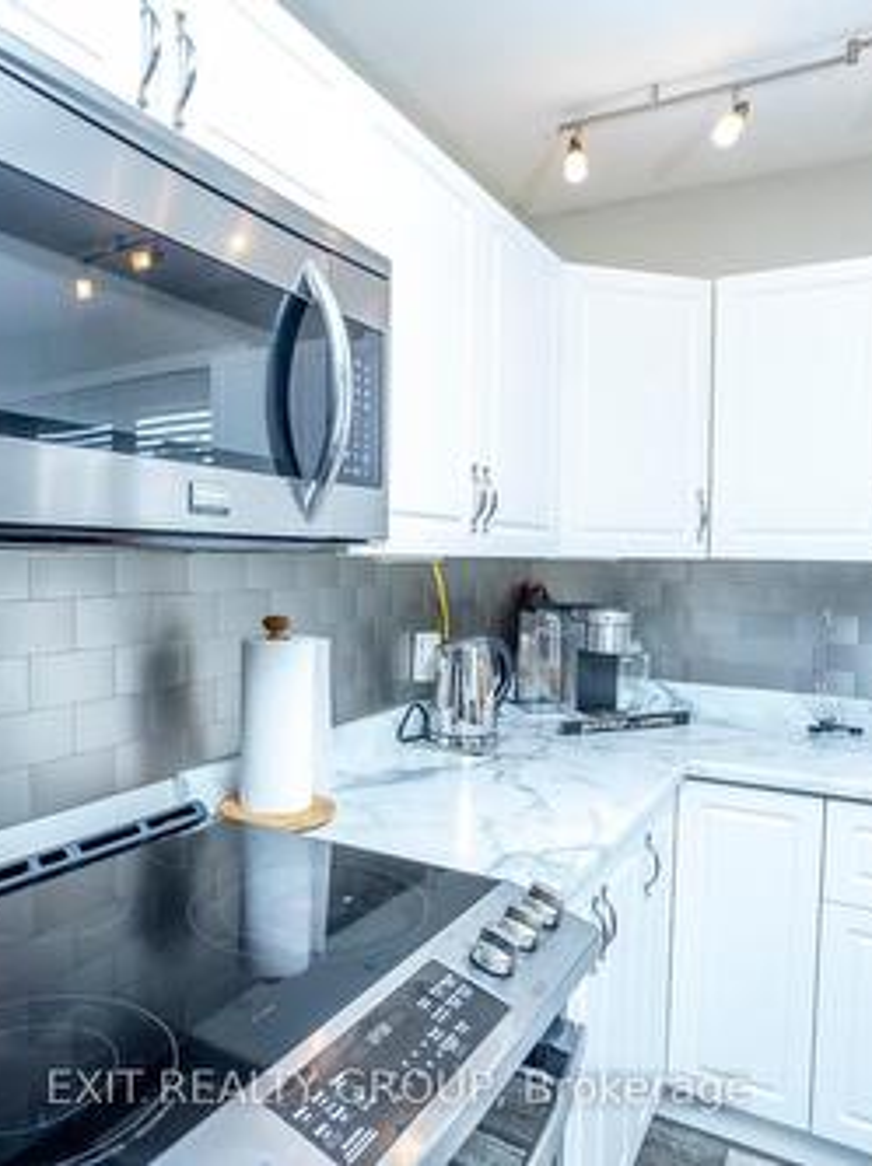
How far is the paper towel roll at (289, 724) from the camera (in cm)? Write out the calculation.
Edges: (286, 632), (279, 814)
Actual size ≈ 29.4 cm
Size in the image = √((286 − 279)² + (814 − 632)²) = 182 px
Focal length ≈ 840 px
Depth = focal length × actual size / size in the image = 840 × 29.4 / 182 = 135.7 cm
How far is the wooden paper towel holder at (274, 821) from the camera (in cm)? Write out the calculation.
Edges: (217, 812), (334, 815)
Actual size ≈ 19.1 cm
Size in the image = √((334 − 217)² + (815 − 812)²) = 117 px
Depth = focal length × actual size / size in the image = 840 × 19.1 / 117 = 137.1 cm
